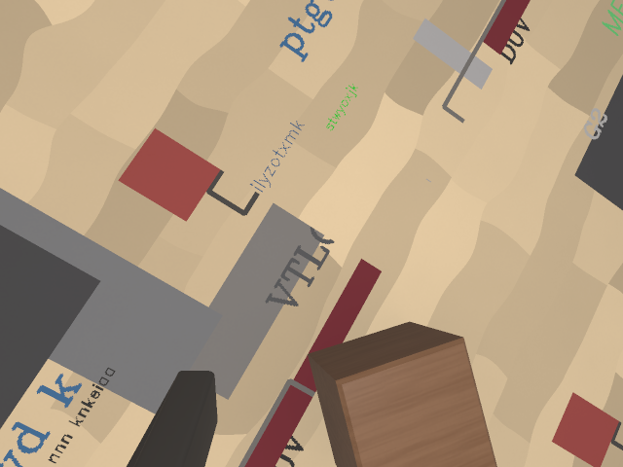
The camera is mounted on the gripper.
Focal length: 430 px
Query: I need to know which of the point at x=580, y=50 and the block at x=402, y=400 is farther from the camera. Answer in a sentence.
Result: Of the point at x=580, y=50 and the block at x=402, y=400, the more distant from the viewpoint is the point at x=580, y=50.
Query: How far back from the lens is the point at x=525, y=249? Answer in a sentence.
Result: Seen from the camera, the point at x=525, y=249 lies at a depth of 0.169 m.
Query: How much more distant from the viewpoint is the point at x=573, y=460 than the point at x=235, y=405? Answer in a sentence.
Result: Depth-wise, the point at x=573, y=460 exceeds the point at x=235, y=405 by 0.026 m.
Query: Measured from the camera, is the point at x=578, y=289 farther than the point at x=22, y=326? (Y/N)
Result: Y
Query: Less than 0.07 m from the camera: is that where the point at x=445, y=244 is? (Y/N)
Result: N
